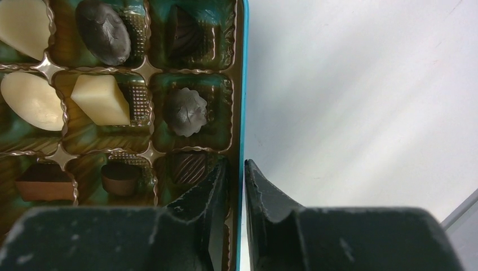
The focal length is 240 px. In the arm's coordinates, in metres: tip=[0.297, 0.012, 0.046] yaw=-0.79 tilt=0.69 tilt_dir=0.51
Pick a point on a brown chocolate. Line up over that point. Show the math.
Brown chocolate: pixel (44, 183)
Spot straight below the gripper: (235, 163)
Gap right in the image ≈ -0.106 m
Gap up in the image ≈ -0.005 m
Image right, in the arm's axes = (cos(yaw), sin(yaw)) = (cos(-0.79), sin(-0.79)) = (0.704, -0.710)
Image up, in the arm's axes = (-sin(yaw), cos(yaw)) = (0.710, 0.704)
Move = gap right · image right + gap up · image up = -0.106 · (0.704, -0.710) + (-0.005) · (0.710, 0.704) = (-0.078, 0.072) m
Goal = tip + move = (0.297, 0.012) + (-0.078, 0.072) = (0.219, 0.084) m
Length of the move = √((-0.078)² + 0.072²) = 0.106 m
Lined up before the move (within 0.02 m)? 0.106 ≥ 0.02, so no
